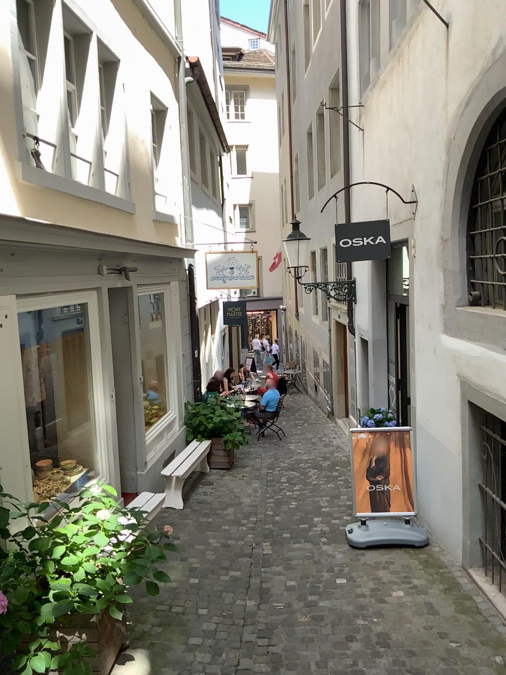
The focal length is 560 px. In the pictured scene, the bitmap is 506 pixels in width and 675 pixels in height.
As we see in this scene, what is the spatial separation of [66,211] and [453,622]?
4.39 meters

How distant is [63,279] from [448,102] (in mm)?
3388

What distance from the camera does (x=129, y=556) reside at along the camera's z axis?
379 cm

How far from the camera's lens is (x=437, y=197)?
4.74 metres

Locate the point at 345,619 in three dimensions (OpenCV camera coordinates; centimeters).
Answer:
(68, 211, 417)

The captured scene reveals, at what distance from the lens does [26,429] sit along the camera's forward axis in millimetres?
4129

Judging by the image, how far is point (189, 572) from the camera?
4.97 meters

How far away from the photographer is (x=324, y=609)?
4328 millimetres

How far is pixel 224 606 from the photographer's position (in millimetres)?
4410

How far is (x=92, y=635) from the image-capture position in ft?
11.3

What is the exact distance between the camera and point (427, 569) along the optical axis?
16.0ft

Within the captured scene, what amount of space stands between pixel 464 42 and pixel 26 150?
3.30m

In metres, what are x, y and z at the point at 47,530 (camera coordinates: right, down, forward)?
(-1.26, 1.18, 3.42)

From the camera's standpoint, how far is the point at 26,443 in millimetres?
4082

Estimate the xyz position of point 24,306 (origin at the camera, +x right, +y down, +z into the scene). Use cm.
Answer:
(-173, -22, 422)
